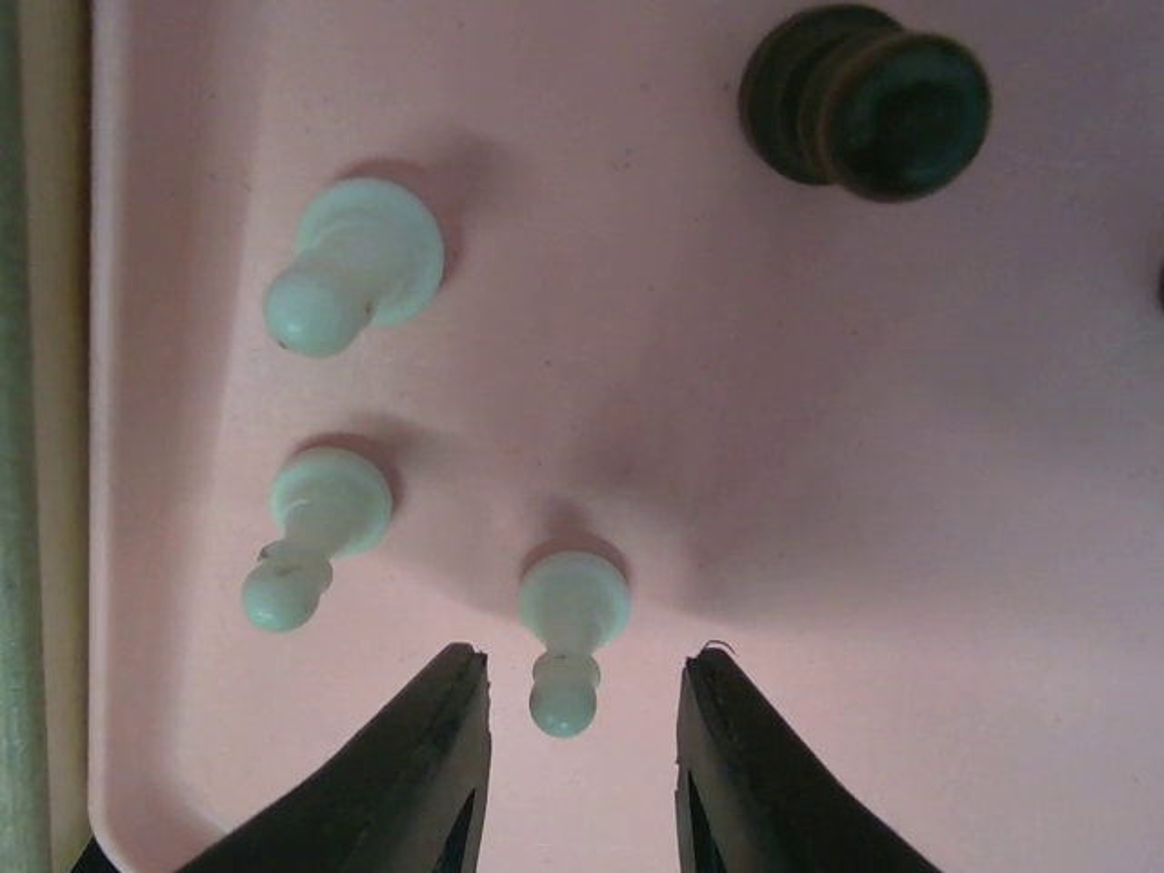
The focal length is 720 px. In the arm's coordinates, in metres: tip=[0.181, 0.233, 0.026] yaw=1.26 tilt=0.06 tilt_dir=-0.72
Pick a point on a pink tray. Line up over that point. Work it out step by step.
Pink tray: pixel (859, 431)
Spot straight below the gripper: (591, 667)
Gap right in the picture ≈ 0.034 m
Gap up in the picture ≈ 0.033 m
Picture right, in the arm's axes = (cos(yaw), sin(yaw)) = (cos(1.26), sin(1.26)) = (0.306, 0.952)
Picture up, in the arm's axes = (-sin(yaw), cos(yaw)) = (-0.952, 0.306)
Move = gap right × picture right + gap up × picture up = 0.034 × (0.306, 0.952) + 0.033 × (-0.952, 0.306) = (-0.021, 0.042) m
Goal = tip + move = (0.181, 0.233) + (-0.021, 0.042) = (0.160, 0.275) m
Length of the move = √((-0.021)² + 0.042²) = 0.047 m
Lined up to begin with (within 0.02 m)? 0.047 ≥ 0.02, so no
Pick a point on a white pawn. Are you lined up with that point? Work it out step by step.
White pawn: pixel (330, 495)
Spot straight below the gripper: (591, 667)
Gap right in the picture ≈ -0.033 m
Gap up in the picture ≈ 0.026 m
Picture right, in the arm's axes = (cos(yaw), sin(yaw)) = (cos(1.26), sin(1.26)) = (0.306, 0.952)
Picture up, in the arm's axes = (-sin(yaw), cos(yaw)) = (-0.952, 0.306)
Move = gap right × picture right + gap up × picture up = -0.033 × (0.306, 0.952) + 0.026 × (-0.952, 0.306) = (-0.035, -0.023) m
Goal = tip + move = (0.181, 0.233) + (-0.035, -0.023) = (0.146, 0.210) m
Length of the move = √((-0.035)² + (-0.023)²) = 0.042 m
Lined up (within 0.02 m)? 0.042 ≥ 0.02, so no
